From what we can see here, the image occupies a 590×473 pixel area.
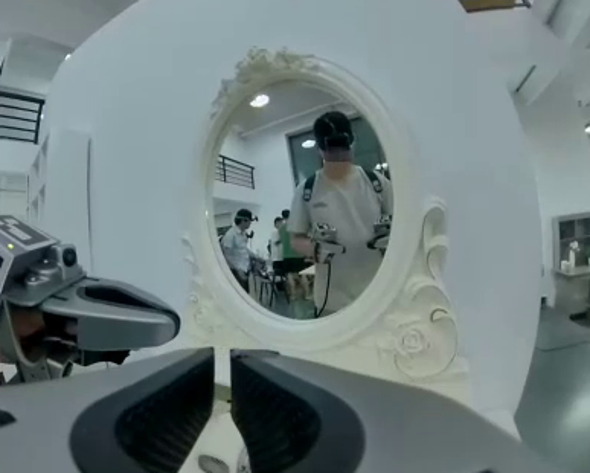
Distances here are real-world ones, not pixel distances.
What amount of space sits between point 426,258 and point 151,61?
3.800 feet

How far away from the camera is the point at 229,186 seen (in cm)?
61.5

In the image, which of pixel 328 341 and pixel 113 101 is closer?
pixel 328 341

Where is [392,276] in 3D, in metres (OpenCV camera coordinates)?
(0.173, 0.069, 0.412)

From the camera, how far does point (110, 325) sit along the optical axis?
0.12 m

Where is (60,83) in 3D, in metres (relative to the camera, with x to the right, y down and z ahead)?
(-2.492, -1.825, 1.398)

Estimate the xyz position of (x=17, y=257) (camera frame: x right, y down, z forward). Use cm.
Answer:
(-18.5, 1.6, 8.3)

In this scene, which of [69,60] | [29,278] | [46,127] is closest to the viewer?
[29,278]

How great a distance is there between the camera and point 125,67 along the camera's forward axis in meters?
0.79

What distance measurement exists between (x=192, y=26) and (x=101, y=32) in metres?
1.34

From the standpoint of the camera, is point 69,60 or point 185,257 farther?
point 69,60

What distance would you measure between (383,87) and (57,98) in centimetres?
314.9

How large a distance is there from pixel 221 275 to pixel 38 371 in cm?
49.2

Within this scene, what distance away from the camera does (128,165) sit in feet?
2.53

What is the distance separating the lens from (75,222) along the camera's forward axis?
880 millimetres

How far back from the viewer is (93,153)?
92.9 centimetres

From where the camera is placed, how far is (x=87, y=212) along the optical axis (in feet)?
3.12

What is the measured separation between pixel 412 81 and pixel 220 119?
0.45 metres

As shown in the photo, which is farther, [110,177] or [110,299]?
[110,177]

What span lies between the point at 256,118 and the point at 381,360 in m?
0.62

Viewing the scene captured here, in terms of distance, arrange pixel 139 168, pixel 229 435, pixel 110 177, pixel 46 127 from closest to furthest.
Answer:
pixel 229 435, pixel 139 168, pixel 110 177, pixel 46 127

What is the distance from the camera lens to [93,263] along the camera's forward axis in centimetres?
96.0

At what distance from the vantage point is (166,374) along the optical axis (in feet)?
0.22
